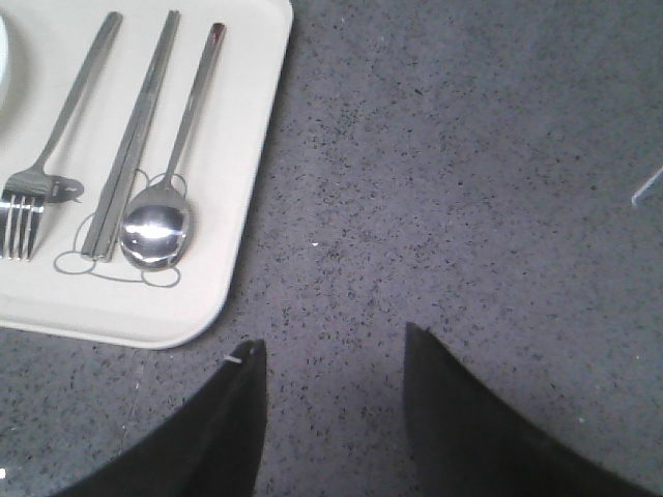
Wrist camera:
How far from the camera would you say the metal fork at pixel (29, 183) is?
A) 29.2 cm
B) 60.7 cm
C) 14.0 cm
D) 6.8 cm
A
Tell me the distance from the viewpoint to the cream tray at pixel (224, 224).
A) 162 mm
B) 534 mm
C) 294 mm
C
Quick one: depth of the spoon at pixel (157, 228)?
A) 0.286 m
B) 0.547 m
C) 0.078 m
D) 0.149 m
A
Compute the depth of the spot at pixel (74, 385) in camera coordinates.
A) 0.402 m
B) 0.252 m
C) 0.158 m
B
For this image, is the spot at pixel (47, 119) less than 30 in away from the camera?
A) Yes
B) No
A
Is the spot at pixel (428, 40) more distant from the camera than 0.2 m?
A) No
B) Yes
B
